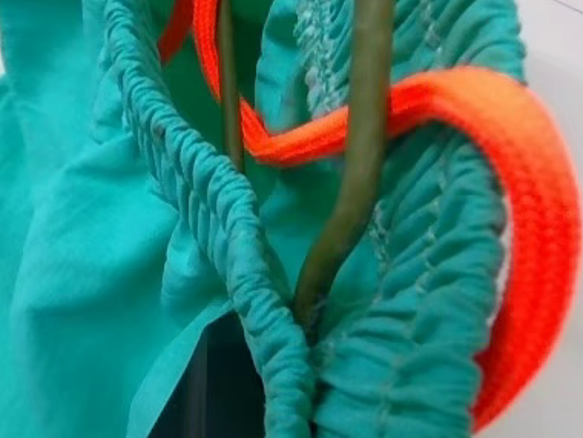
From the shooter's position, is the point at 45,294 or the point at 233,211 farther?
the point at 45,294

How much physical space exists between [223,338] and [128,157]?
0.053 m

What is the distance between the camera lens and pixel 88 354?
10.6 centimetres

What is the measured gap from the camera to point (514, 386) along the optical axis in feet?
0.207

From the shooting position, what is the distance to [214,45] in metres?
0.120

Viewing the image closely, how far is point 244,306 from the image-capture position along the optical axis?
2.67 inches

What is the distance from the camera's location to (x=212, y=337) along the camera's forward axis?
0.067 m

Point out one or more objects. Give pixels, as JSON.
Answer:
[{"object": "orange drawstring", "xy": [525, 192]}, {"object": "wire", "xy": [352, 131]}]

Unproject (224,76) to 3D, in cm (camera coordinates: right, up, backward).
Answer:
(-1.3, 2.7, -11.5)

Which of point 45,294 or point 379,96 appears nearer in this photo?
point 379,96

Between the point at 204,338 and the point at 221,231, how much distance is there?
0.60 inches

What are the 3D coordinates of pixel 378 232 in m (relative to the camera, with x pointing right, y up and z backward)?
(0.009, -0.002, -0.068)

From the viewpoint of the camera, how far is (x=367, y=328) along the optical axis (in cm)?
6.1

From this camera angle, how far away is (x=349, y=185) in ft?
0.219

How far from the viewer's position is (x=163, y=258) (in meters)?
0.102

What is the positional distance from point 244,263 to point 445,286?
0.023 m

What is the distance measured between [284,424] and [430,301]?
0.061ft
